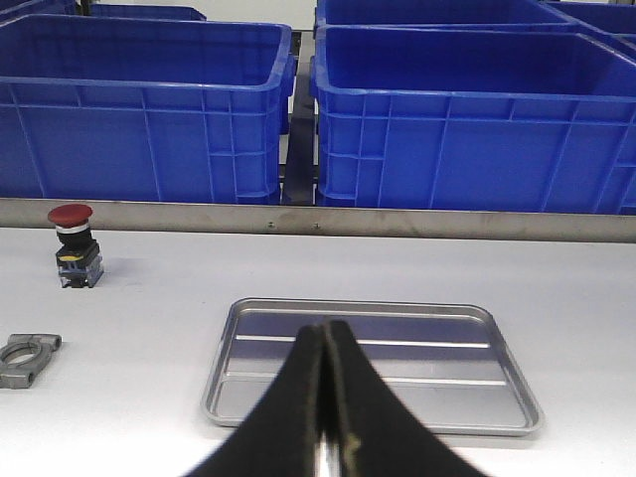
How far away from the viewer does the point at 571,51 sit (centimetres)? Around 78.5 centimetres.
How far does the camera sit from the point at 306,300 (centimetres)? Depth: 46.2 centimetres.
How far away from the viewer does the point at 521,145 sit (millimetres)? Its depth is about 558 millimetres.
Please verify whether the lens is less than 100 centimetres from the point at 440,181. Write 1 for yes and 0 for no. 1
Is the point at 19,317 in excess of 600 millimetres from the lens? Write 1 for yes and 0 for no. 0
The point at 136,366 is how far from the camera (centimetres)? It's roughly 38.6 centimetres from the lens.
